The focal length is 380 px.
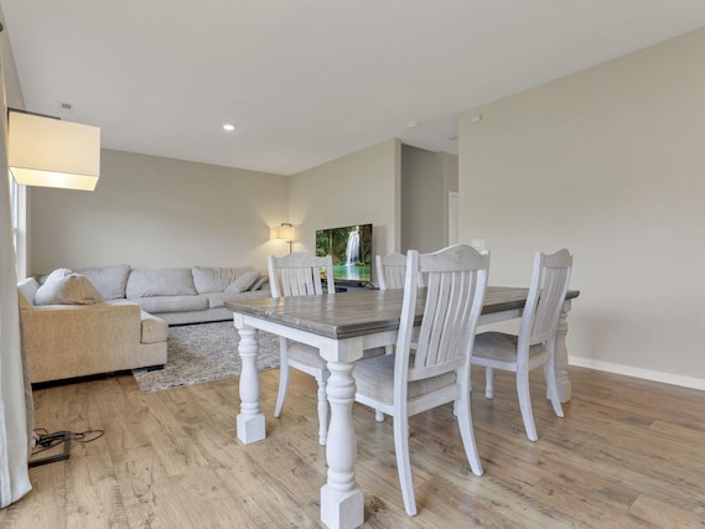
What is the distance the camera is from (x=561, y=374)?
2.38 meters

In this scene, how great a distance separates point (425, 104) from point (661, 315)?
9.06 feet

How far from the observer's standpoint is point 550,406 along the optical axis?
7.61 ft

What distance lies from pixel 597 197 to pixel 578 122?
0.68m

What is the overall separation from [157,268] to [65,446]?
14.3ft

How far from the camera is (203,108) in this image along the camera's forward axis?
393 centimetres

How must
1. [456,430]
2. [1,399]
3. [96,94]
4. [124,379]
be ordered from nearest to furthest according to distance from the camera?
[1,399]
[456,430]
[124,379]
[96,94]

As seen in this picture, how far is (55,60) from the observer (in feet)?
9.85

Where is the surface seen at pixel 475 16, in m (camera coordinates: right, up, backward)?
(0.80, 1.61, -2.45)

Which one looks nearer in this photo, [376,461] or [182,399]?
[376,461]

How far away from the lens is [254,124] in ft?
14.5

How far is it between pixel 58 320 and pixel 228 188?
13.4 feet

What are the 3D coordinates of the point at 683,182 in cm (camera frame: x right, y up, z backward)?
(240, 59, -270)

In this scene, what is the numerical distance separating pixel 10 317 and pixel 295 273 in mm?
1394

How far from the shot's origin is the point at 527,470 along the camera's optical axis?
163 cm

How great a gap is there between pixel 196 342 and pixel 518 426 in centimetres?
330

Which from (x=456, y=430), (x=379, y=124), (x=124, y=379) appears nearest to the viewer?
(x=456, y=430)

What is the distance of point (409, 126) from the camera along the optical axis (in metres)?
4.46

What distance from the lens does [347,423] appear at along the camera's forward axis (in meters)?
1.30

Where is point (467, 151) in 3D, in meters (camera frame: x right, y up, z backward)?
(1.25, 1.22, -4.06)

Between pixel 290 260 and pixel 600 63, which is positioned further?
pixel 600 63

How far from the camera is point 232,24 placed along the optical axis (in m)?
2.55
